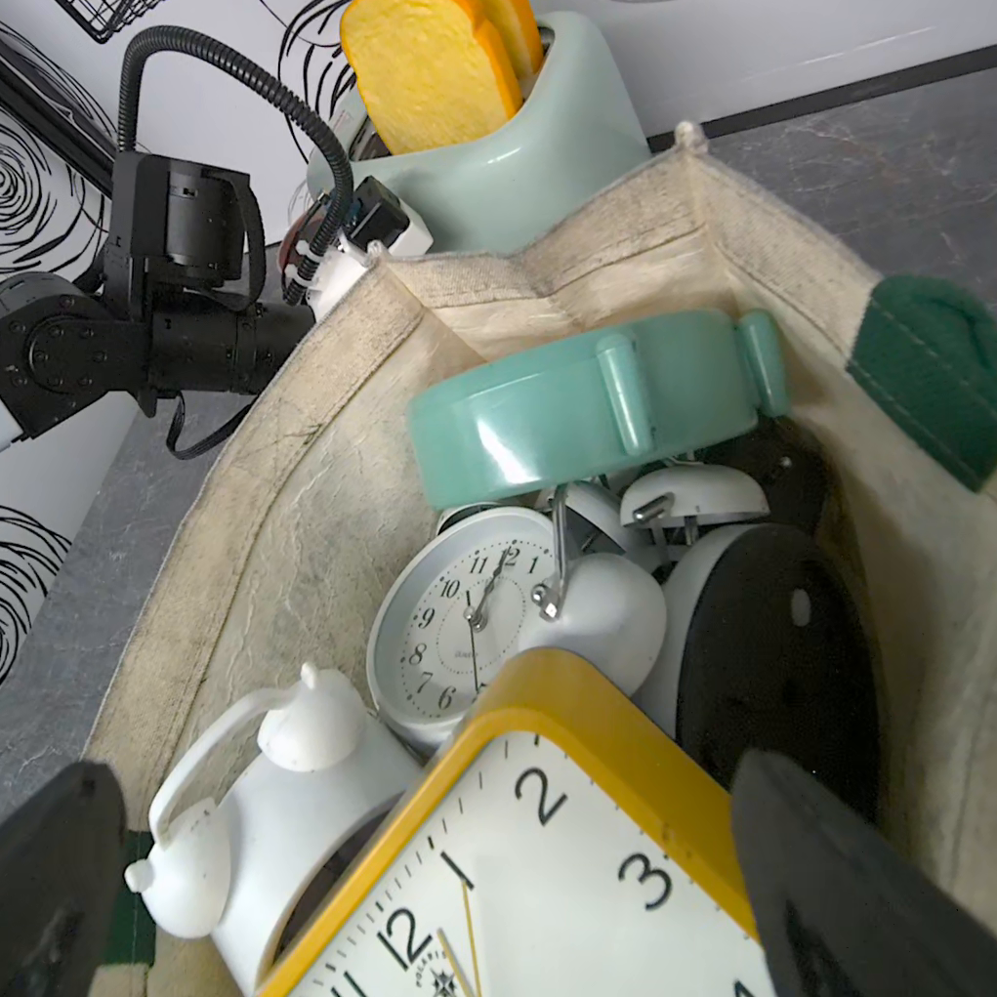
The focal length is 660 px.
[request] End effector frame, image vertical: up or down toward the yellow clock at (546, 880)?
[reply] down
[request] Say whether the arm needs to shift left or right to align with the yellow clock at (546, 880).
[reply] right
[request] How far does the TCP still need to travel forward to reach the level of the yellow clock at (546, 880)? Give it in inches. A rough figure will do. Just the number.
[reply] 1
